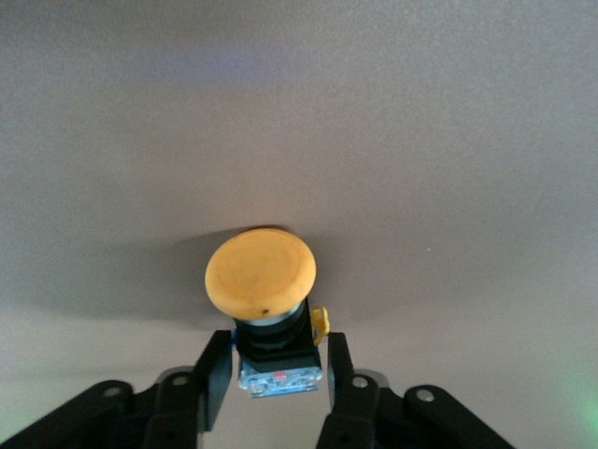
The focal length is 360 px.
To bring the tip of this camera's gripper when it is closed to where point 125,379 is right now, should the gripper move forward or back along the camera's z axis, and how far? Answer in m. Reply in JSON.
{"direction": "forward", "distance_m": 0.033}

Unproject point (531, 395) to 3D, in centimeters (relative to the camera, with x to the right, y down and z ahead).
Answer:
(16.5, 12.0, 25.9)

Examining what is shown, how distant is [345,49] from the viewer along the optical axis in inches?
3.93

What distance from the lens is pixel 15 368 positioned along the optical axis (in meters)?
0.181

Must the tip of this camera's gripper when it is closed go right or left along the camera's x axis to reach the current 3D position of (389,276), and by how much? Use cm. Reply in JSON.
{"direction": "right", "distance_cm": 4.9}

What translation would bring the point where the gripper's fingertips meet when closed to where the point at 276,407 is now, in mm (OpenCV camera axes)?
(-6, 54, 70)

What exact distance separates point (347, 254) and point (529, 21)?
9.6cm

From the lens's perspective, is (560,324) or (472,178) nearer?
(472,178)

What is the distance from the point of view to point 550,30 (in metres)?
0.101

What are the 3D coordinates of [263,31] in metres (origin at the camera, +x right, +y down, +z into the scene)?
(-0.010, -0.052, 0.095)

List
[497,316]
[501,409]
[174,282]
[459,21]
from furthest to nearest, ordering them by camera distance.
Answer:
[501,409] > [497,316] > [174,282] > [459,21]

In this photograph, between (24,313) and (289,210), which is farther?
(24,313)

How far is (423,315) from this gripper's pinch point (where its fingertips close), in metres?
0.077

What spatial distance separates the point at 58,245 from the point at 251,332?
0.260 ft

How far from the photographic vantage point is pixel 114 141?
0.111 metres

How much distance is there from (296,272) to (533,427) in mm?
305

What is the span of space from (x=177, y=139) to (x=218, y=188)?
2.1 centimetres

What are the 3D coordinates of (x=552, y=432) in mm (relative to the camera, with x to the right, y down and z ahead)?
(219, 178, 314)

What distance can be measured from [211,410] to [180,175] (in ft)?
0.271

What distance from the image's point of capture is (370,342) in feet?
0.641

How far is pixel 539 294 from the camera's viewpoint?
0.181m

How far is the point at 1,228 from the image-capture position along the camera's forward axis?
0.127 meters

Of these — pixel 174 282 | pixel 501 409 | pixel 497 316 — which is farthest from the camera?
pixel 501 409

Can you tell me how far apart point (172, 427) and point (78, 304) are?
97 mm

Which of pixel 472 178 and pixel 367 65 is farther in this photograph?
pixel 472 178

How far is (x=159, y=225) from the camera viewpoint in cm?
13.3

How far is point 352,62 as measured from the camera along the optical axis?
102 millimetres
